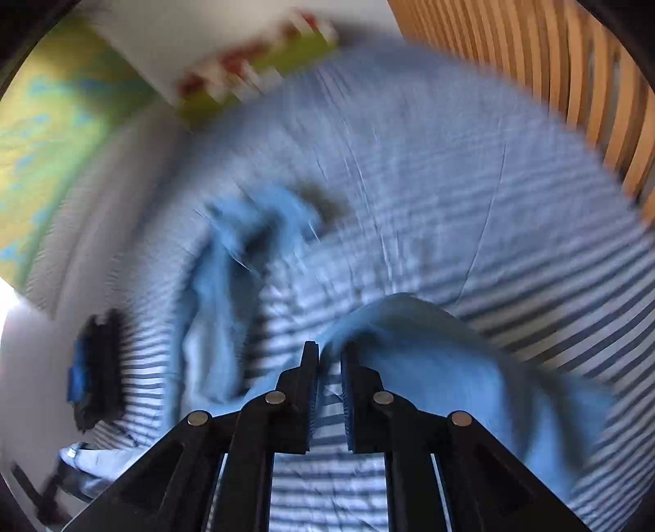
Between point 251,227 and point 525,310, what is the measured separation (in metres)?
0.36

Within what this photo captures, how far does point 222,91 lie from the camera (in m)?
0.83

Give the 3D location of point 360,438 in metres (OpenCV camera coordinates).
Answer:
(0.010, 0.048, 0.064)

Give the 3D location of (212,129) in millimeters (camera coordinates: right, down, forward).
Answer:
(-469, -605, 805)

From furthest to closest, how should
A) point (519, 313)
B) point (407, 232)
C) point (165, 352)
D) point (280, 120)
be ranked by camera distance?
point (280, 120) > point (165, 352) > point (407, 232) > point (519, 313)

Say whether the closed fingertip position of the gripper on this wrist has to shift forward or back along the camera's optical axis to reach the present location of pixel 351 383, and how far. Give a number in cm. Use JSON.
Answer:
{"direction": "back", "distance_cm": 4.3}

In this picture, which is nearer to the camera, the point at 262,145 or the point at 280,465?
the point at 280,465

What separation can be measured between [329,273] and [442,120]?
0.932ft

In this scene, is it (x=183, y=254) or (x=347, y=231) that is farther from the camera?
(x=183, y=254)

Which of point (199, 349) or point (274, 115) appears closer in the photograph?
point (199, 349)

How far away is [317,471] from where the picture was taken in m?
0.19

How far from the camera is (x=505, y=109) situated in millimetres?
247

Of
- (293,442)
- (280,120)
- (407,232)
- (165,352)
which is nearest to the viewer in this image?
(293,442)

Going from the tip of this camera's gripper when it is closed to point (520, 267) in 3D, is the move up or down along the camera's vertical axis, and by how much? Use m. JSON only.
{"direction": "up", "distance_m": 0.049}

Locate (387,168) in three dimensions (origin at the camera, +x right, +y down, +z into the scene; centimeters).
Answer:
(7.7, -14.6, 30.2)

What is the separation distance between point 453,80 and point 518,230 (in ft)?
1.19

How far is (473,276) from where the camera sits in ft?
0.68

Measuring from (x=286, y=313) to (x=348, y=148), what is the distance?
10.43 inches

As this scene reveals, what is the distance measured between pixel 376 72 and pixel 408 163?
402 millimetres

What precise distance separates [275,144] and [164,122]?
46.52 inches

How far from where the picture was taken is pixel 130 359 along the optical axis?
0.45 metres

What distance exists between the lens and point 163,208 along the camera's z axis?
65.1 centimetres

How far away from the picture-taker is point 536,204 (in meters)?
0.19

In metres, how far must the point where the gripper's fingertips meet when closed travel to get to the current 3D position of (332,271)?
0.16

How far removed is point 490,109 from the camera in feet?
0.85

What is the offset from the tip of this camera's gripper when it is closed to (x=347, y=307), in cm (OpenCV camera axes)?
(1.8, -0.8, 12.8)

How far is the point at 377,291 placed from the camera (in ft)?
0.81
